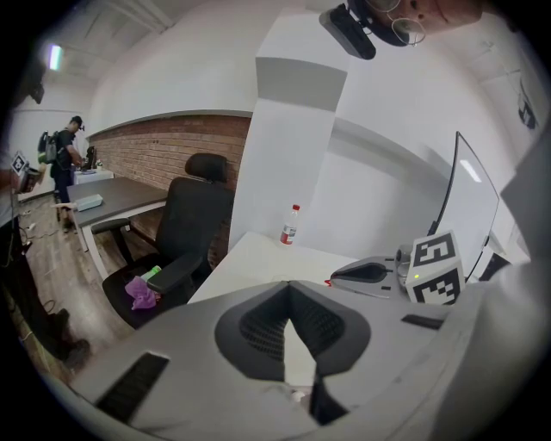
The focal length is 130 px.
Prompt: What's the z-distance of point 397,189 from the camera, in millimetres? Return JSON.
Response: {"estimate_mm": 677}

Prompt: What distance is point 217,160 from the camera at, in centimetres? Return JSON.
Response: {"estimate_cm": 72.6}

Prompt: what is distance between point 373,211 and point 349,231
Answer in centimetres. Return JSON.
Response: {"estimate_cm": 20.5}

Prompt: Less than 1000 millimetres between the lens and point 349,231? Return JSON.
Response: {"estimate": true}

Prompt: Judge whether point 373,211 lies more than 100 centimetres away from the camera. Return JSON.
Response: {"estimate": false}

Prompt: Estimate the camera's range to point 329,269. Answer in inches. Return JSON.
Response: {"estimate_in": 21.6}

